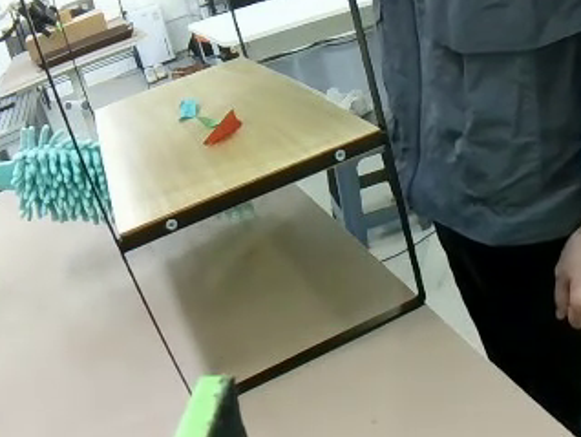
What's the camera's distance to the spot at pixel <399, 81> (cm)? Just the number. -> 72.5
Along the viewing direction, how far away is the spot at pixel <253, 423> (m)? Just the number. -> 0.479
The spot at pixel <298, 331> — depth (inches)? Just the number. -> 22.2
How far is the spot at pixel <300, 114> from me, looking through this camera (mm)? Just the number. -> 557
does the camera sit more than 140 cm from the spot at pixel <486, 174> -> No.
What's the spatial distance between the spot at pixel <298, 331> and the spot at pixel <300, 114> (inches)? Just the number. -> 7.3
